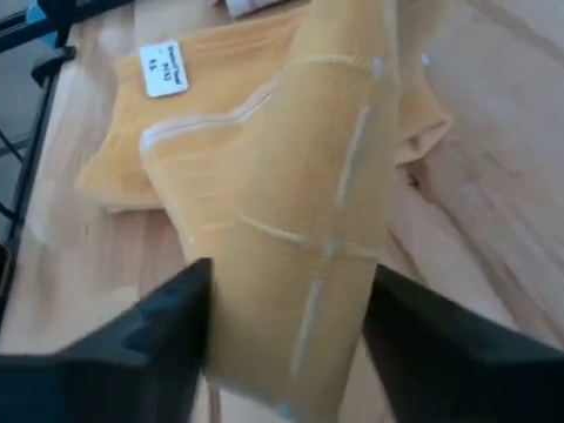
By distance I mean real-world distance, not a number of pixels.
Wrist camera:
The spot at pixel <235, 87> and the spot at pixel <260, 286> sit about 264 millimeters from each other.
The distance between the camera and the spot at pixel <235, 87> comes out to 312 millimeters.
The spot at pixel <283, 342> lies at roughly 77 millimeters from the camera.
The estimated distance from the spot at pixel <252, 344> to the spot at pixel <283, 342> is 7 millimeters.
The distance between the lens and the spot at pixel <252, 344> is 79 millimeters.
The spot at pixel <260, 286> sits 78 millimeters from the camera.
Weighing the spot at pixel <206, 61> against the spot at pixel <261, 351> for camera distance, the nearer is the spot at pixel <261, 351>.
